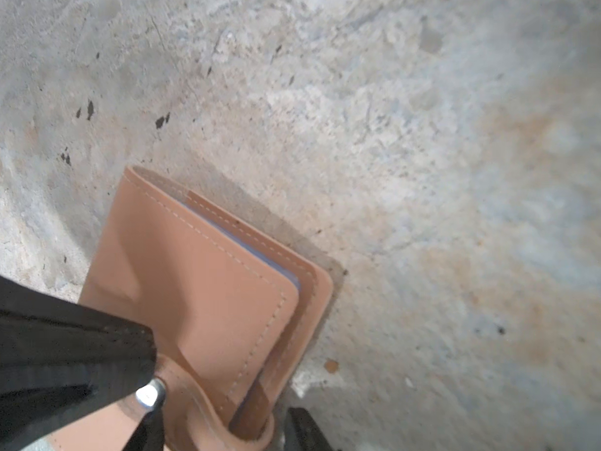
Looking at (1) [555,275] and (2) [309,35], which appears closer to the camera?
(1) [555,275]

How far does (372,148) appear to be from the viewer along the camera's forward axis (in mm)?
96

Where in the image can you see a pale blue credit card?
(271, 262)

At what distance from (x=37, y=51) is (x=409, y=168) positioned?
195 mm

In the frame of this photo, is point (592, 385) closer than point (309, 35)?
Yes

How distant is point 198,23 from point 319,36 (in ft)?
0.158

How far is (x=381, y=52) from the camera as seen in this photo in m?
0.097

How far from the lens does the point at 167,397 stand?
9.1 centimetres

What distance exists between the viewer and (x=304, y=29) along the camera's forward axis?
0.105m

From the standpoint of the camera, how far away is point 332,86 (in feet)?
0.330

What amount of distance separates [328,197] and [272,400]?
0.188 feet

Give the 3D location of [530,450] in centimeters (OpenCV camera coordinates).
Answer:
(4.7, 4.5, 8.1)

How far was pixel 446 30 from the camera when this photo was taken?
3.63 inches

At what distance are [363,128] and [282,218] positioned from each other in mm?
32

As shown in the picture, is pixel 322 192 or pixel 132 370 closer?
pixel 132 370

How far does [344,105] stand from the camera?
0.325ft

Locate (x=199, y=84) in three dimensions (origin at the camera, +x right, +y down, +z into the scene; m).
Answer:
(-0.037, -0.048, 0.117)

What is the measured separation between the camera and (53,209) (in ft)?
0.476
